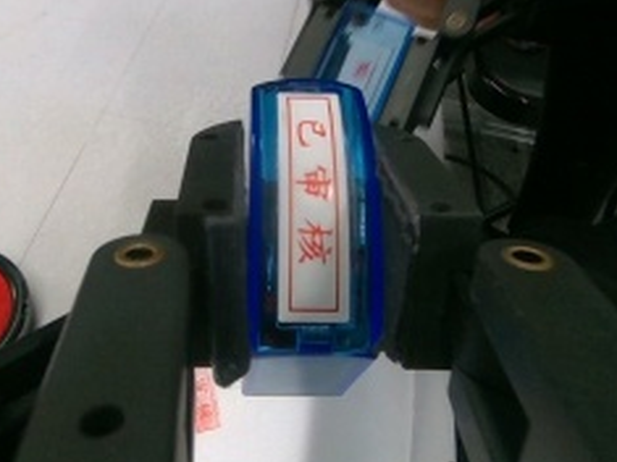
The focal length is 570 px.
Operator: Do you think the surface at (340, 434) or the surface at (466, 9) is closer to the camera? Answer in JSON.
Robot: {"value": "surface at (466, 9)"}
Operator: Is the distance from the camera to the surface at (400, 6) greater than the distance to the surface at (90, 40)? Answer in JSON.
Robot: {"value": false}
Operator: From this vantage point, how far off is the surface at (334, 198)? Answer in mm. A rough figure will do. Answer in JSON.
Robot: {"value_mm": 85}
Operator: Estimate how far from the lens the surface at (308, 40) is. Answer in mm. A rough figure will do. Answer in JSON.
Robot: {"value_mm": 172}
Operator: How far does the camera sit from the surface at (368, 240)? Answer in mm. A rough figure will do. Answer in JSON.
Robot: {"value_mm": 88}
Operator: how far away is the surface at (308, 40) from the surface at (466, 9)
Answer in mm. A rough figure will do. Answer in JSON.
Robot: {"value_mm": 46}
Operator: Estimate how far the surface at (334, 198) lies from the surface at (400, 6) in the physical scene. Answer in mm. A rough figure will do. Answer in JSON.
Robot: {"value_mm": 155}
